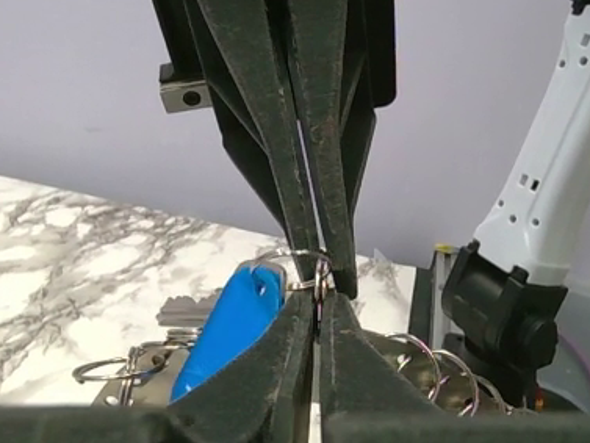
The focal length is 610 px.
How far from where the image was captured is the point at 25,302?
0.60 metres

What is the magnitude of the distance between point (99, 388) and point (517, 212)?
35.6cm

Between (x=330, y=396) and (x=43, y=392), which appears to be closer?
(x=330, y=396)

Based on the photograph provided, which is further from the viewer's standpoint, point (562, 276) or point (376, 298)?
point (376, 298)

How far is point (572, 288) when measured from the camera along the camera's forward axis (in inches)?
29.57

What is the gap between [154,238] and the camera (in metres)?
0.74

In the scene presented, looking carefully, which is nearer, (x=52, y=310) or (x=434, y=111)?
(x=52, y=310)

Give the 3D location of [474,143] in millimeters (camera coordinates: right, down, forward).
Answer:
(220, -96, 736)

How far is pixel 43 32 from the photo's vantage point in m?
0.81

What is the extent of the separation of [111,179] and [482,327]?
0.59 m

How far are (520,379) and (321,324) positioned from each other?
0.41m

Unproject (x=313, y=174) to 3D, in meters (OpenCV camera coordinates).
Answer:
(0.005, -0.012, 0.153)

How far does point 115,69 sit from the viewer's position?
2.658 feet

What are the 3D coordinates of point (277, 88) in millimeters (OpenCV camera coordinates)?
(-4, -33, 152)

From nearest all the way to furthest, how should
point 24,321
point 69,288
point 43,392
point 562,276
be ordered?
1. point 562,276
2. point 43,392
3. point 24,321
4. point 69,288

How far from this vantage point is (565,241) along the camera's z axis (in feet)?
1.44

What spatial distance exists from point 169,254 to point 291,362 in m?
0.63

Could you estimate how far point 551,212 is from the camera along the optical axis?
1.399 ft

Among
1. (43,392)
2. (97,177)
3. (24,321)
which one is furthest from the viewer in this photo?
(97,177)

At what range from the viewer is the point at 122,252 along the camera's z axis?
2.315 feet

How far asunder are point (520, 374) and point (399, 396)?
43.0 centimetres

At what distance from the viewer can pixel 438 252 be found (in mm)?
798

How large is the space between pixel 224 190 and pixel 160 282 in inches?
8.47
